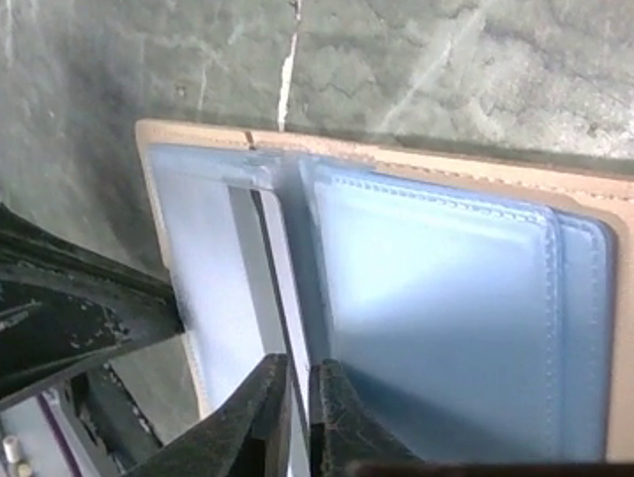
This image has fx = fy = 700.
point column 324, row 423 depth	100 mm
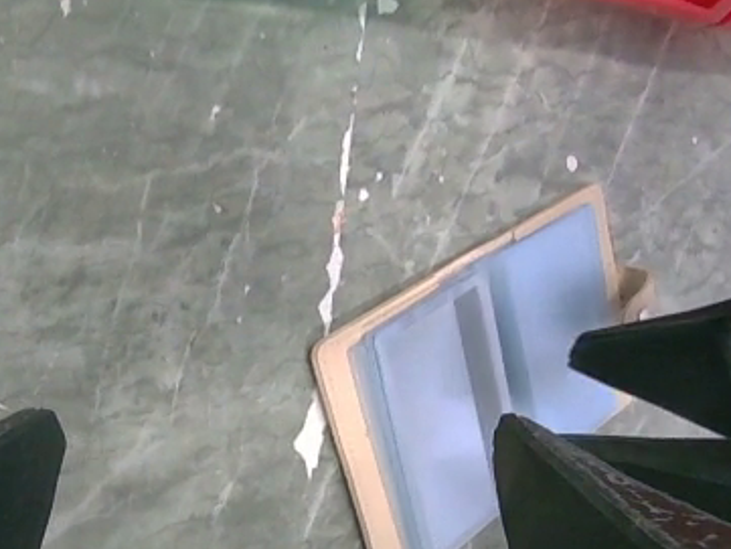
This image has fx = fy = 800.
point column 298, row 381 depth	247 mm
